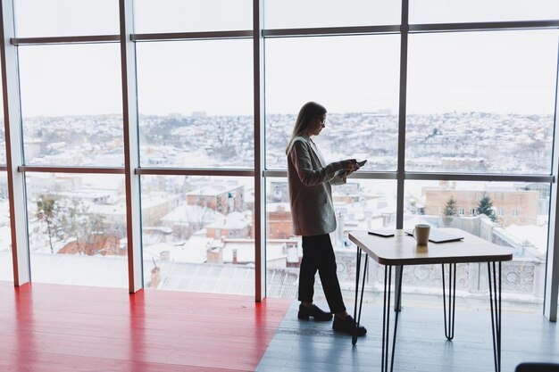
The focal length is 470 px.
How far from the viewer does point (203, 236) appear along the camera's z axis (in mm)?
3721

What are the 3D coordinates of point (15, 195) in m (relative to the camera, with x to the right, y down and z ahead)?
(-2.21, 0.08, 3.95)

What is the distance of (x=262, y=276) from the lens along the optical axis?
11.9 ft

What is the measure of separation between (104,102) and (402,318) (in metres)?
2.82

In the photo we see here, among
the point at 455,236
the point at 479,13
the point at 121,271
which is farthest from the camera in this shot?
the point at 121,271

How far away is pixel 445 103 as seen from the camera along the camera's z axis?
3285mm

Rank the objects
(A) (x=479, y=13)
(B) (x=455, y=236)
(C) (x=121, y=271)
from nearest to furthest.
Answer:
1. (B) (x=455, y=236)
2. (A) (x=479, y=13)
3. (C) (x=121, y=271)

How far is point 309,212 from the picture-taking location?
9.73 feet

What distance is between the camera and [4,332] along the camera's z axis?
303cm

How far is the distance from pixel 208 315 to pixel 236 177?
1.04 metres

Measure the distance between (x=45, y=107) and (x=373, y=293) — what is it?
305 centimetres

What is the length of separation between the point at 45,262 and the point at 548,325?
12.9 feet

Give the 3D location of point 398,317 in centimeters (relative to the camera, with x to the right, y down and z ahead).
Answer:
(82, 90, 324)

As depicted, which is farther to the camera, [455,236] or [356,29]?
[356,29]

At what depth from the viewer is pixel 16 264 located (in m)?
3.98

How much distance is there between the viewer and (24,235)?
405 cm

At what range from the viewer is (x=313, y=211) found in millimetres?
2965

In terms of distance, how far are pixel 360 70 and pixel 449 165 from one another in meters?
0.93

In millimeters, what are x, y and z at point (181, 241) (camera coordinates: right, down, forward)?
(-783, 443, 3770)

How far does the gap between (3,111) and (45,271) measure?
4.63 ft

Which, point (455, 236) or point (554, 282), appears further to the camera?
point (554, 282)

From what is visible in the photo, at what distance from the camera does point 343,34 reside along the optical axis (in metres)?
3.37

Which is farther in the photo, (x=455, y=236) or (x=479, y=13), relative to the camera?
(x=479, y=13)
